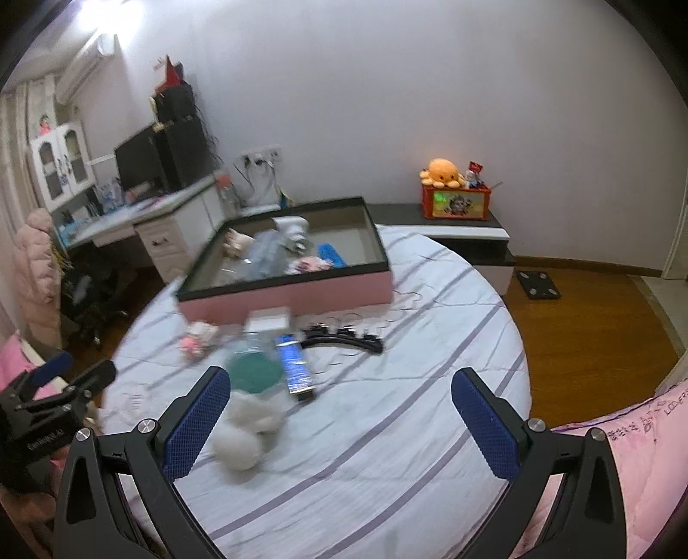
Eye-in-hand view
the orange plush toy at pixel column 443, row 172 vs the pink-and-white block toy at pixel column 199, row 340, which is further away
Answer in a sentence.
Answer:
Depth comparison of the orange plush toy at pixel column 443, row 172 and the pink-and-white block toy at pixel column 199, row 340: the farther is the orange plush toy.
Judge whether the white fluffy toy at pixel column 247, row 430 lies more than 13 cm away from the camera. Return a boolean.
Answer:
True
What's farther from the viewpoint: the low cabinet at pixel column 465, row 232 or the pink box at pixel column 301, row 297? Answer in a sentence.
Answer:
Between the low cabinet at pixel column 465, row 232 and the pink box at pixel column 301, row 297, the greater distance from the camera belongs to the low cabinet.
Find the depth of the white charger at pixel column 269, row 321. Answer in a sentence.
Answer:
The white charger at pixel column 269, row 321 is at a depth of 29.6 cm.
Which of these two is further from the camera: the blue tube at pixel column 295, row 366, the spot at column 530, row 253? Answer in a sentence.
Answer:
Of the blue tube at pixel column 295, row 366 and the spot at column 530, row 253, the one sitting further away is the spot at column 530, row 253.
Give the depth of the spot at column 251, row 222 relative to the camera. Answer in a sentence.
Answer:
The spot at column 251, row 222 appears at a camera distance of 48.1 cm.
